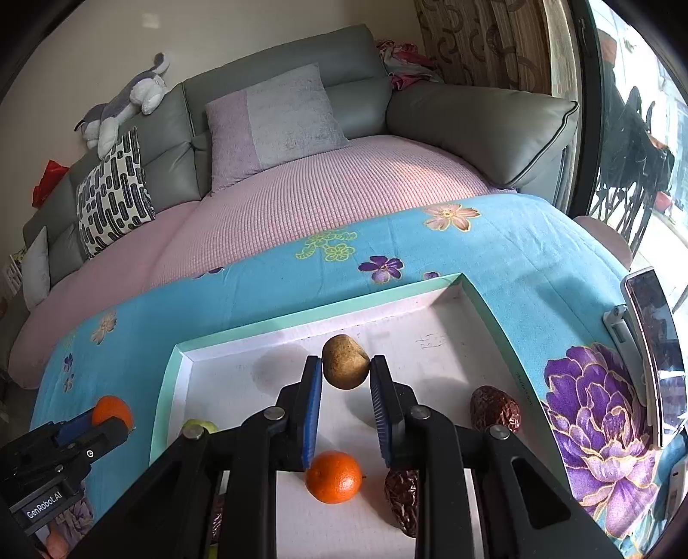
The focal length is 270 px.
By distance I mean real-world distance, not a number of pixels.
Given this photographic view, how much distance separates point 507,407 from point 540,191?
0.517 metres

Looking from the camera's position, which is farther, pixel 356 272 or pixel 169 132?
pixel 169 132

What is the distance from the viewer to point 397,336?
0.730 feet

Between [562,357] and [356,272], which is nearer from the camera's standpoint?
[562,357]

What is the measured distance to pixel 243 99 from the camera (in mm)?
601

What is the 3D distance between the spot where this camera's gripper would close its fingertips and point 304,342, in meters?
0.115

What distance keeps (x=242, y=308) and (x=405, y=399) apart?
246mm

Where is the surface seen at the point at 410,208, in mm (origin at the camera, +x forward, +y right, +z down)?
(364, 100, -128)

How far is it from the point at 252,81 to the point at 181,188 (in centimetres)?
47.4

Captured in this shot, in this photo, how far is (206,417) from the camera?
20.0 centimetres

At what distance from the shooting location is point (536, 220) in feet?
0.944

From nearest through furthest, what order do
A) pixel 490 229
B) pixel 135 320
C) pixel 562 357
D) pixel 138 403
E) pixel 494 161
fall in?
pixel 562 357, pixel 138 403, pixel 490 229, pixel 135 320, pixel 494 161

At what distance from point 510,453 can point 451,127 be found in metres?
0.650

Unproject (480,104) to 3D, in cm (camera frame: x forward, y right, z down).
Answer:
(40.7, 30.1, -42.1)

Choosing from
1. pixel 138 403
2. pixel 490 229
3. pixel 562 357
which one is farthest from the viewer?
pixel 490 229

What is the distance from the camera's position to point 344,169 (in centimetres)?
49.8

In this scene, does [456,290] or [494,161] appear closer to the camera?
[456,290]

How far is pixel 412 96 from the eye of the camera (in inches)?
25.39

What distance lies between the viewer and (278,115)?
1.947 feet

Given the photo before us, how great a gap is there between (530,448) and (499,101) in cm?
59.9

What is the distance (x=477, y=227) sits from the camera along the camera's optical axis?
0.993 ft

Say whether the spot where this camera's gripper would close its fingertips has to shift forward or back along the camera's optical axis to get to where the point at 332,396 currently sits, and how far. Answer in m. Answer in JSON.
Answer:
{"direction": "forward", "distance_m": 0.067}

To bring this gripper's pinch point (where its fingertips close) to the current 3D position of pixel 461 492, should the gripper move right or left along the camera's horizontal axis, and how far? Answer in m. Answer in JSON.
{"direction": "right", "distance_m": 0.027}

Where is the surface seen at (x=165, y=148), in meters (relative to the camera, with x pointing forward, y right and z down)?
(0.741, -0.699, -0.577)

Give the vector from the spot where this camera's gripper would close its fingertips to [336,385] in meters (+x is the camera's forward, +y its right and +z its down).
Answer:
(-0.008, -0.004, 0.007)

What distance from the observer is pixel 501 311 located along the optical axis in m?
0.211

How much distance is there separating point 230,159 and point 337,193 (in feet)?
1.331
